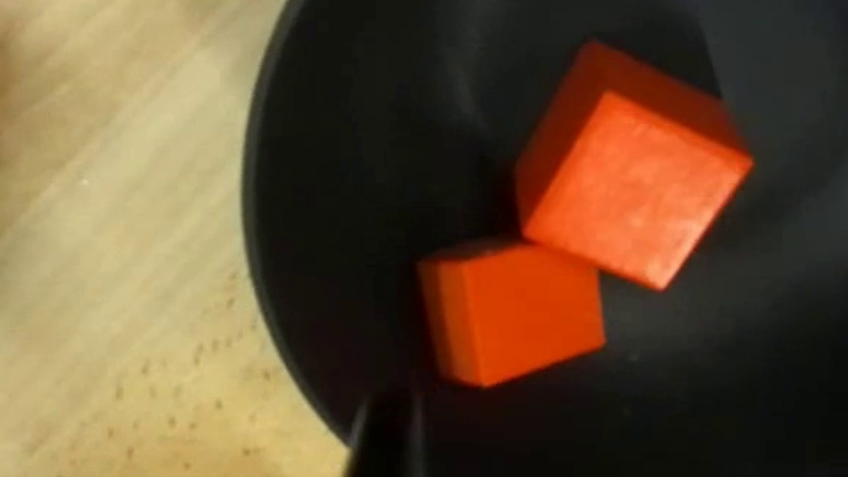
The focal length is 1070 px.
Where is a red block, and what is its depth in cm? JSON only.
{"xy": [637, 160], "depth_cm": 20.7}
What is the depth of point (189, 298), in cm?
26.2
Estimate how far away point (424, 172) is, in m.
0.227
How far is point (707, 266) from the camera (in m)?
0.259
